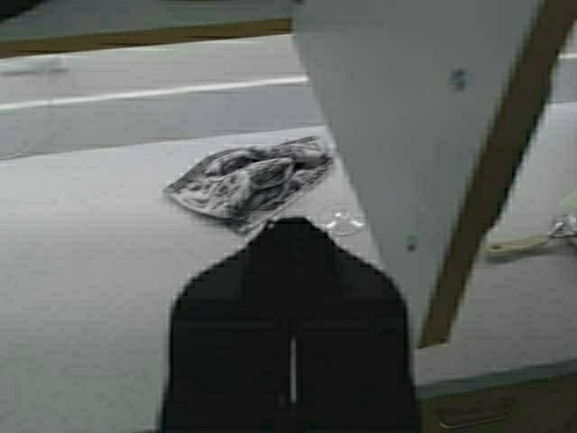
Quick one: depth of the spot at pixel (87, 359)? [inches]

25.0

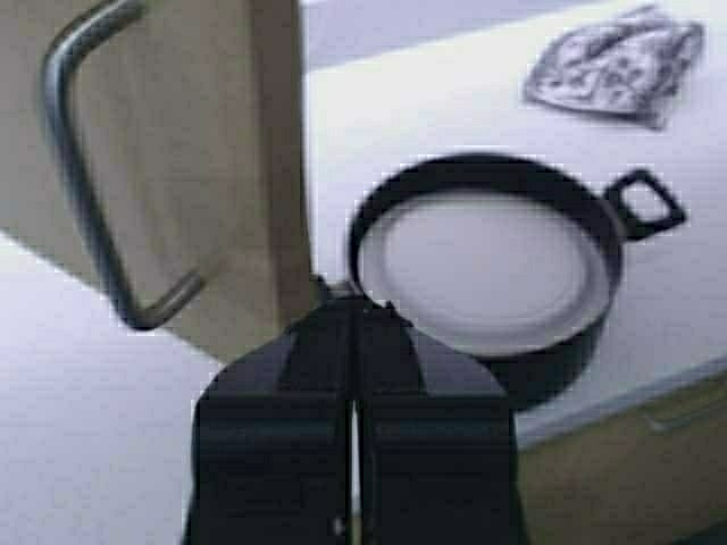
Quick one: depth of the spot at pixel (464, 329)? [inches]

23.3

